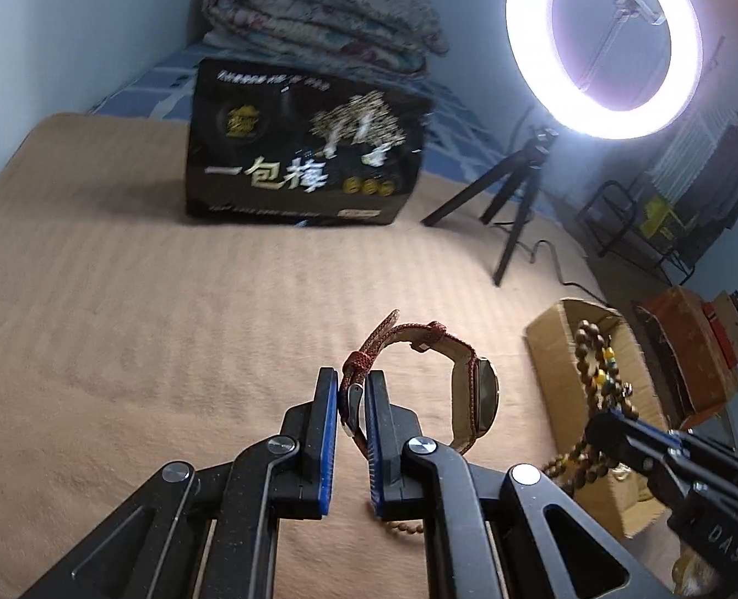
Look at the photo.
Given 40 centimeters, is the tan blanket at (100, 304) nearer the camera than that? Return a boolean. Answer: true
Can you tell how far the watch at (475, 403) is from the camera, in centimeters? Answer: Close to 11.7 centimeters.
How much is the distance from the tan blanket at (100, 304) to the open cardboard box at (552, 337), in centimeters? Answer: About 41.3 centimeters apart.
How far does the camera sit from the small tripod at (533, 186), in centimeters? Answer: I'd say 36.0 centimeters.
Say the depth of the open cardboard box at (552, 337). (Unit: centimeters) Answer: Somewhere near 31.4 centimeters.
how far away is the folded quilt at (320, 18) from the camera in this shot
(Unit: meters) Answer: Roughly 0.717 meters.
